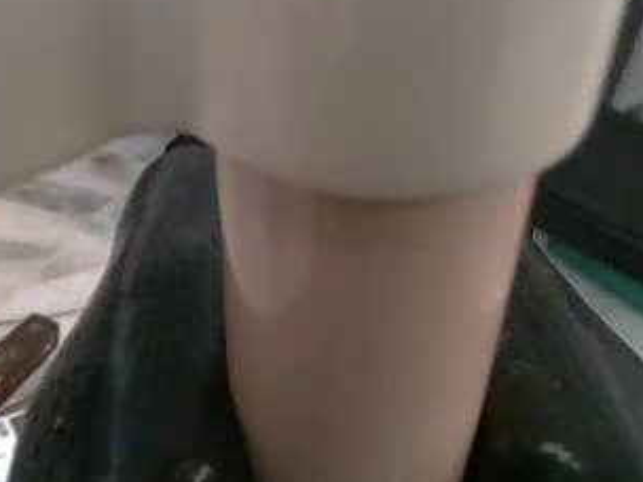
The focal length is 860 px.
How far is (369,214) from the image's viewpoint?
0.211ft

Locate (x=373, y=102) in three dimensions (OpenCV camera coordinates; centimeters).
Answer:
(0.3, -1.0, 6.0)

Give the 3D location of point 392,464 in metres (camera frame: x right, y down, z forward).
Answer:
(0.005, 0.015, 0.060)

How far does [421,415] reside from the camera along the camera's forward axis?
0.06m

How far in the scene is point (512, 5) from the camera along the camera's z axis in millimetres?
58

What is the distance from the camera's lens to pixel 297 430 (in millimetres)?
59

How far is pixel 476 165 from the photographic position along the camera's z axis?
63mm

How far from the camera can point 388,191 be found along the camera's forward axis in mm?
62

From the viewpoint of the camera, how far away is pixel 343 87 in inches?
2.35

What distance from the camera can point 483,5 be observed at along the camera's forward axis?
5.8cm

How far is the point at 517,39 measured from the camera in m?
0.06
